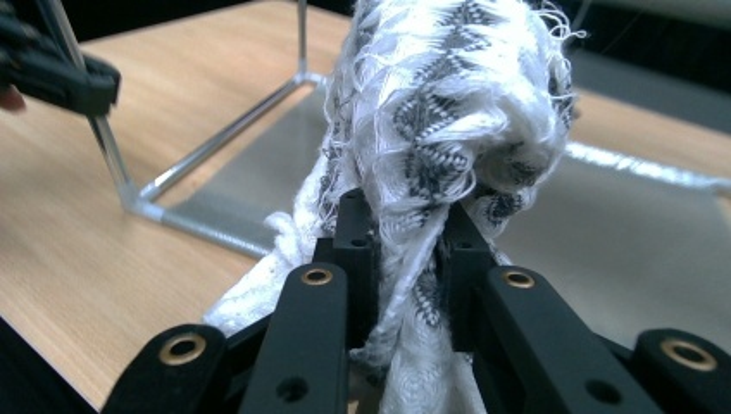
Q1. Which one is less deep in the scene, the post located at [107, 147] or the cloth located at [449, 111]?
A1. the cloth

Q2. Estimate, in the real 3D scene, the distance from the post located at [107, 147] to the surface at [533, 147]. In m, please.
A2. Approximately 0.246 m.

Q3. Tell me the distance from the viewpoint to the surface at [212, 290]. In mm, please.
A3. I'd say 227 mm.

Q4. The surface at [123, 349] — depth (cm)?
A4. About 19.5 cm from the camera.

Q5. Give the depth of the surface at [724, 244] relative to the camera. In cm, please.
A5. It's roughly 30.9 cm from the lens.

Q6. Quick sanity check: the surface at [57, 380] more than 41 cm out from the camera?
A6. No.

